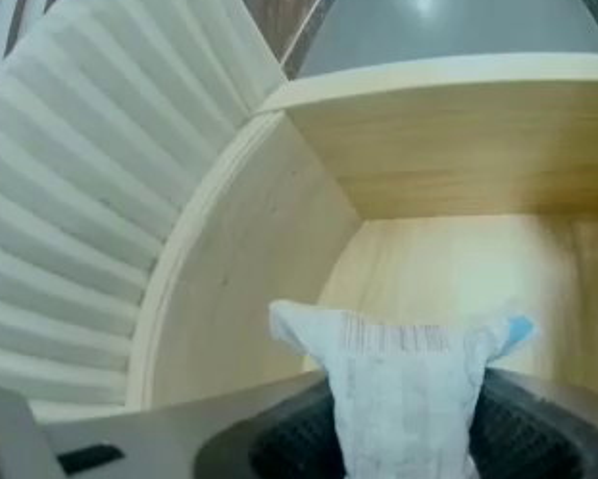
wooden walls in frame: Yes
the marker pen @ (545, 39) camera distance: Not in frame
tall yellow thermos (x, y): No tall yellow thermos visible
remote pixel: Not found
